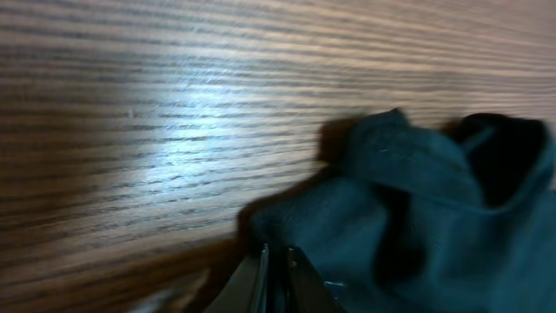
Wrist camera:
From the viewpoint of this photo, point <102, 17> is eight centimetres away.
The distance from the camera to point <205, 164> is ten centimetres.
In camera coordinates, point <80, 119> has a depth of eight centimetres.
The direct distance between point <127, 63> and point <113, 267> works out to six centimetres.
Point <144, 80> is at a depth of nine centimetres.
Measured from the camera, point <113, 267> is eight centimetres away.
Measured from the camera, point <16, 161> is seven centimetres away.
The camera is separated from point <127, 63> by eight centimetres.
